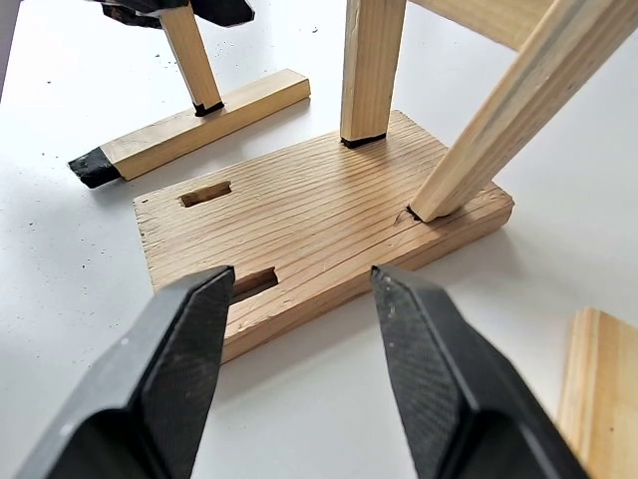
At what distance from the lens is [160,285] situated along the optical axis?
0.170 metres

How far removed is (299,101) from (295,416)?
0.949ft

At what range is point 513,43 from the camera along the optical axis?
12.6 centimetres

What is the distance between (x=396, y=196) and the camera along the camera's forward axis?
0.660ft

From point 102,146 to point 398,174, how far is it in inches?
9.65

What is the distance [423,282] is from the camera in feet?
0.257

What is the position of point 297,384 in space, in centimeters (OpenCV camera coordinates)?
(-0.8, 6.7, 15.8)

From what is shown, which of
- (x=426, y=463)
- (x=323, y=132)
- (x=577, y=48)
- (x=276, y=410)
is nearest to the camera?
(x=426, y=463)

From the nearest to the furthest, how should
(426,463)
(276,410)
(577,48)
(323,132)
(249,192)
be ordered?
(426,463) → (577,48) → (276,410) → (249,192) → (323,132)

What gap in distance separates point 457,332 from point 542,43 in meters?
0.113

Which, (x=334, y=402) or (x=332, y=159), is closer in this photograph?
(x=334, y=402)

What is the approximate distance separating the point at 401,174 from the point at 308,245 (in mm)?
89

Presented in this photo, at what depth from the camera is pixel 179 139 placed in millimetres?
264

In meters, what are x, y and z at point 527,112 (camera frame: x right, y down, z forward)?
(0.088, -0.059, 0.124)

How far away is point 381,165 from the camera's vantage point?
0.724 feet

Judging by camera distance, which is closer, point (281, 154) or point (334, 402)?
point (334, 402)

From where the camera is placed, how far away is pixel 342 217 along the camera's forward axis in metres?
0.194

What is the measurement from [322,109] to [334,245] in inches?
7.38

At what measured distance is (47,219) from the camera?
9.19 inches

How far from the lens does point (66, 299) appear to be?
19.3cm

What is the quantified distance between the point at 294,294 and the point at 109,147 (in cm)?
21.7

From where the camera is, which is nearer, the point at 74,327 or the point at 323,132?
the point at 74,327

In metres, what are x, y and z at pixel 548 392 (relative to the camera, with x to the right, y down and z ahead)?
(0.116, 0.067, 0.149)
